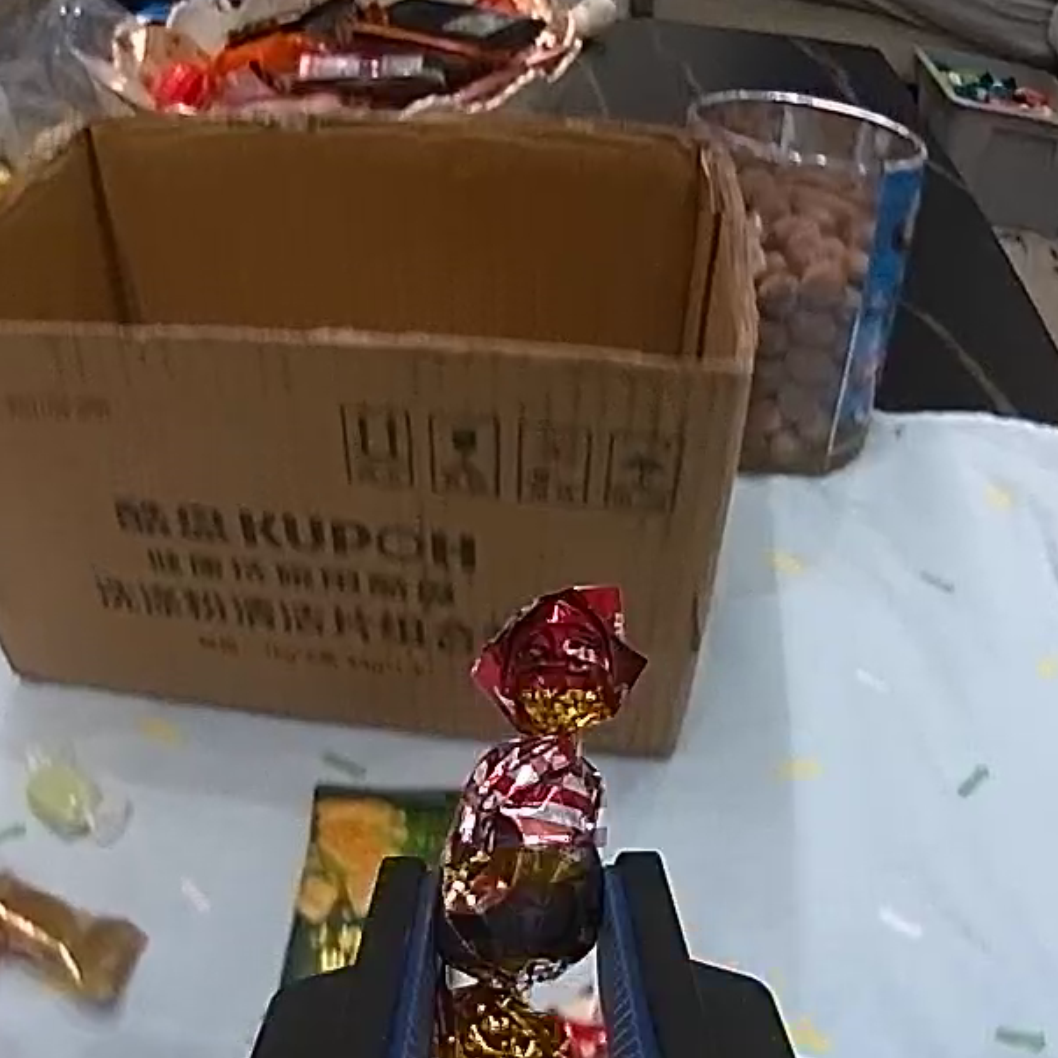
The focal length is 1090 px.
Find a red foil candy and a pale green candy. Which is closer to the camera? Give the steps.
Red foil candy: at (523, 820), depth ≈ 11.0 cm
Pale green candy: at (71, 793), depth ≈ 31.1 cm
Compare the depths: 11.0 < 31.1
Closer: red foil candy
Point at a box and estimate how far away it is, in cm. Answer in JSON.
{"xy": [325, 513], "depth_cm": 27.5}
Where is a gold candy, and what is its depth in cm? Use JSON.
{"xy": [53, 934], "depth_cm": 27.3}
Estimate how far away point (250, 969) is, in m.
0.28
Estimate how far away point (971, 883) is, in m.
0.30
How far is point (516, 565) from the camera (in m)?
0.28
